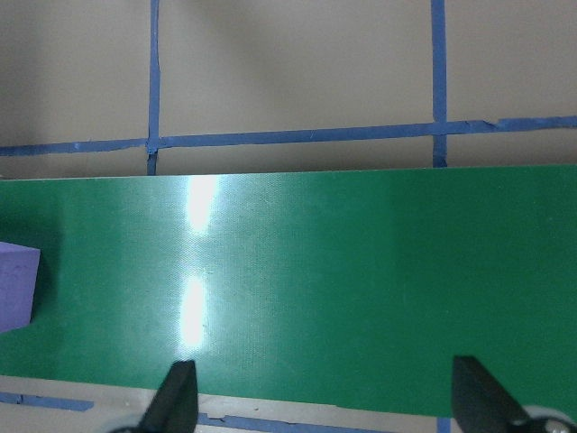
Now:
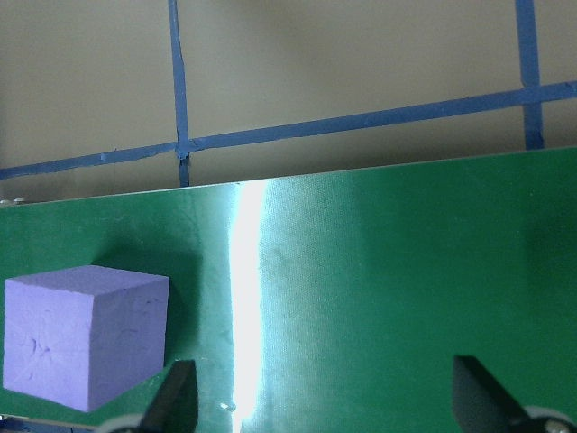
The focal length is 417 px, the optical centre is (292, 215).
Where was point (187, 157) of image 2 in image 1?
[155, 152]
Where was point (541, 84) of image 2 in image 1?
[447, 120]
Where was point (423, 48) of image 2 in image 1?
[361, 82]
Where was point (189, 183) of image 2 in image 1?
[155, 174]
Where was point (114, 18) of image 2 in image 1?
[100, 24]
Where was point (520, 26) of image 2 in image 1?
[435, 74]
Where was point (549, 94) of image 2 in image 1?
[453, 128]
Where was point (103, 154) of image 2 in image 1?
[77, 143]
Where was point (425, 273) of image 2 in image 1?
[345, 257]
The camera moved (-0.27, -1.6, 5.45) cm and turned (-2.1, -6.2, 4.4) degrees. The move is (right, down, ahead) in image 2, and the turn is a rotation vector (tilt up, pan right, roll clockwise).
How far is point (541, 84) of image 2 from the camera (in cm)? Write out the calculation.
In image 1: (447, 120)
Lens distortion: small
Without the rotation = (447, 120) rotated by (2.1, 6.2, -4.4) degrees = (494, 85)
Disparity in x = 494 - 541 = -47 px
Pixels from centre = 494 - 292 = 202 px
Depth = (focal length * move right - pixels from centre * move ahead) / disparity = (417 * (-0.27) - 202 * 5.45) / (-47) = (-112.59 - 1100.9) / (-47) = -1213.49 / (-47) = 25.8 cm
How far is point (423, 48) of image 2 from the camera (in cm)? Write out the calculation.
In image 1: (361, 82)
Lens distortion: small
Without the rotation = (361, 82) rotated by (2.1, 6.2, -4.4) degrees = (398, 55)
Disparity in x = 398 - 423 = -25 px
Pixels from centre = 398 - 292 = 106 px
Depth = (focal length * move right - pixels from centre * move ahead) / disparity = (417 * (-0.27) - 106 * 5.45) / (-25) = (-112.59 - 577.7) / (-25) = -690.29 / (-25) = 27.6 cm
